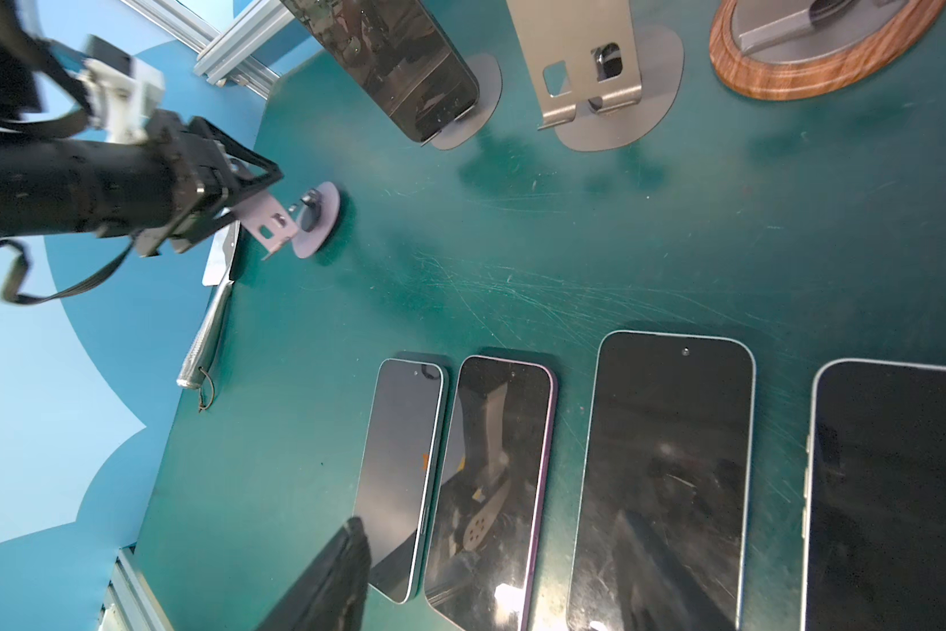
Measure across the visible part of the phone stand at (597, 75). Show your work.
Actual size ≈ 9.3 cm
Opposite edges: (530, 75), (681, 75)
Size in the image = 681 − 530 = 151 px
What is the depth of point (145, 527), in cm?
53.5
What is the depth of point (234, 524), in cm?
40.2
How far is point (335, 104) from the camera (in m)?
0.493
